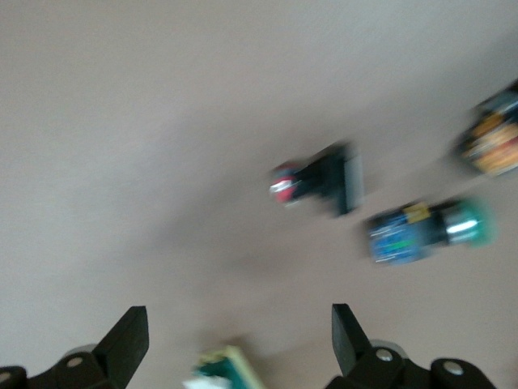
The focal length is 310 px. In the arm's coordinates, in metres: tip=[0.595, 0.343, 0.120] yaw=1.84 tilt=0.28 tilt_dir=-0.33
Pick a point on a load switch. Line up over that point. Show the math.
Load switch: at (227, 369)
Going straight down, the gripper lands at: (268, 217)
Offset right in the picture ≈ -0.039 m
Offset up in the picture ≈ -0.160 m
Picture right, in the arm's axes = (cos(yaw), sin(yaw)) = (cos(1.84), sin(1.84)) = (-0.266, 0.964)
Picture up, in the arm's axes = (-sin(yaw), cos(yaw)) = (-0.964, -0.266)
Move = offset right × picture right + offset up × picture up = -0.039 × (-0.266, 0.964) + (-0.160) × (-0.964, -0.266) = (0.165, 0.005) m
New position = tip + move = (0.595, 0.343) + (0.165, 0.005) = (0.760, 0.348) m
Length of the move = √(0.165² + 0.005²) = 0.165 m
Lined up before the move (within 0.02 m)? 0.165 ≥ 0.02, so no
